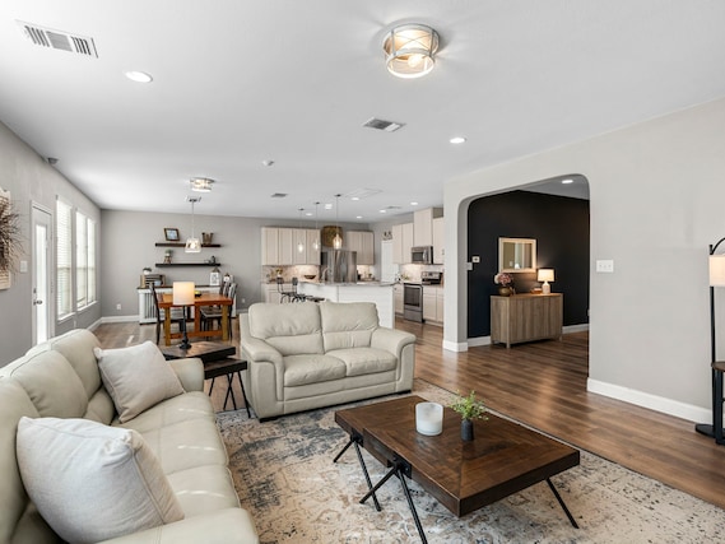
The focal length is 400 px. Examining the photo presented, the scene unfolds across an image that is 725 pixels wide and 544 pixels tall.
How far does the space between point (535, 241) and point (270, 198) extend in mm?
4950

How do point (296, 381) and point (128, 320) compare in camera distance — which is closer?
point (296, 381)

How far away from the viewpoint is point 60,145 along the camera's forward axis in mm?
4397

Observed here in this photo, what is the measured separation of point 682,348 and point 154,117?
498cm

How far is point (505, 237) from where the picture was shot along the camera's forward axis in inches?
267

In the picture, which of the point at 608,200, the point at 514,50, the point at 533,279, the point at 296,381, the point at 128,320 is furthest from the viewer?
the point at 128,320

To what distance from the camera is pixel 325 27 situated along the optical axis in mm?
2231

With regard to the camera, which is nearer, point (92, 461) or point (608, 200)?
point (92, 461)

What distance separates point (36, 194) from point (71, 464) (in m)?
4.88

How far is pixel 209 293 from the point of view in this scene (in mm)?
9110

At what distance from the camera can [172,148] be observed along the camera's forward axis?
4.49 metres

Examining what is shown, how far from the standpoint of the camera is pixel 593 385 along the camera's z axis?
4.11 m

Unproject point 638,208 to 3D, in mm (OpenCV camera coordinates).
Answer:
(2557, -589, 3713)

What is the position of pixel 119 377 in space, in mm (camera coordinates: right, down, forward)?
(-1368, 595, 2293)

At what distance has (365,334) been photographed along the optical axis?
14.0 ft

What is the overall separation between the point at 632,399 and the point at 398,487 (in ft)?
8.95

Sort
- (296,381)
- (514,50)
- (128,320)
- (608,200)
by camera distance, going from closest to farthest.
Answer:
1. (514,50)
2. (296,381)
3. (608,200)
4. (128,320)

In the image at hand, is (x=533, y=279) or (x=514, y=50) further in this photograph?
(x=533, y=279)

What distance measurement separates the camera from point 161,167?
536 centimetres

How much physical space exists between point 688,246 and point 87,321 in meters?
8.86

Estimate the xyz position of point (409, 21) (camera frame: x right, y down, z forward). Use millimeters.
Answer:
(252, -1337, 2153)

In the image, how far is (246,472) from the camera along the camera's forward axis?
253cm

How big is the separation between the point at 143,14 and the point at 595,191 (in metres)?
4.05
